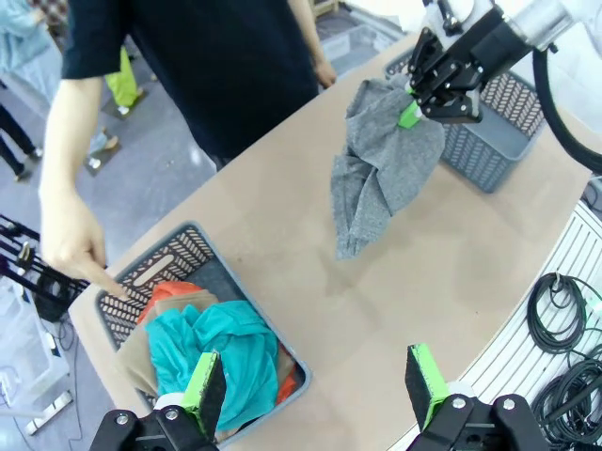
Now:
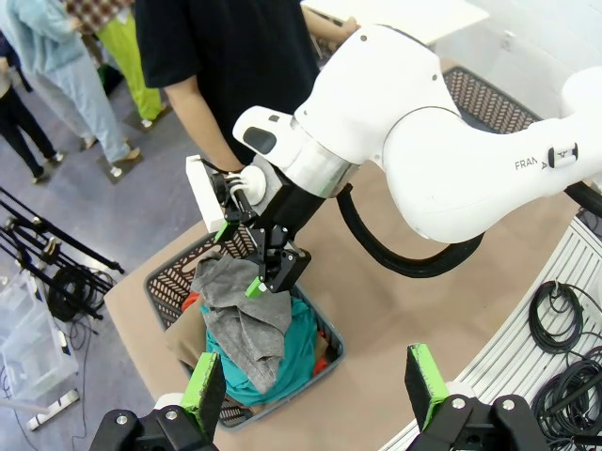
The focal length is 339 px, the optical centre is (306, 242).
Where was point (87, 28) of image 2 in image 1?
[54, 19]
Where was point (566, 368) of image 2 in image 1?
[567, 370]
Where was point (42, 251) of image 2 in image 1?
[17, 257]
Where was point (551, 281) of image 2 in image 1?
[552, 273]
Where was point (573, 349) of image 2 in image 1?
[575, 348]
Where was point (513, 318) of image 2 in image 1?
[509, 316]
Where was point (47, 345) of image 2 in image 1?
[38, 347]
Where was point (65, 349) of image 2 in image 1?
[54, 351]
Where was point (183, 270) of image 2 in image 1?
[136, 283]
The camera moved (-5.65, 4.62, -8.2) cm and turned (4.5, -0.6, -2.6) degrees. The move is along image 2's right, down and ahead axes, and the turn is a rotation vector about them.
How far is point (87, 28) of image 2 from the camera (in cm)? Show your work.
Match in image 1: (54, 19)
Lens distortion: too large to triangulate
Depth ≈ 144.7 cm
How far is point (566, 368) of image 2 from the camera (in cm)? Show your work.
Match in image 1: (567, 370)
Lens distortion: too large to triangulate
Depth ≈ 59.8 cm
